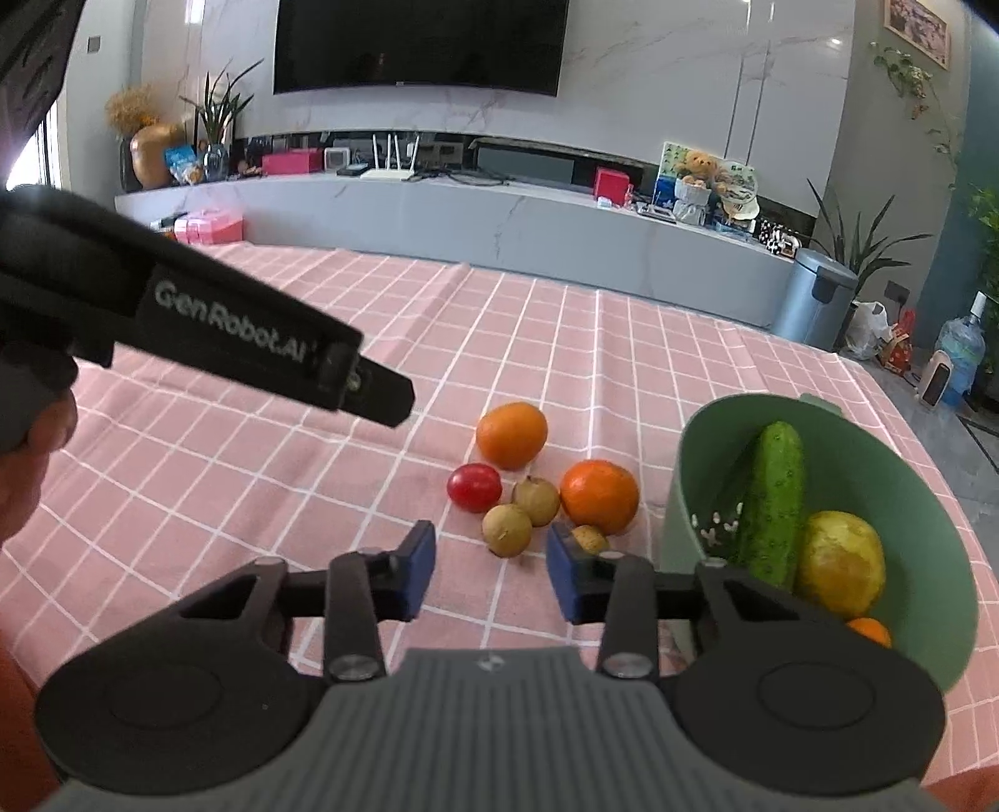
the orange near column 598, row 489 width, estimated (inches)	1.7
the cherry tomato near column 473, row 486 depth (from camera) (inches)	9.9
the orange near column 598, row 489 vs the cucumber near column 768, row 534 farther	orange
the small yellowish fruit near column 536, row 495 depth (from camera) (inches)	9.7
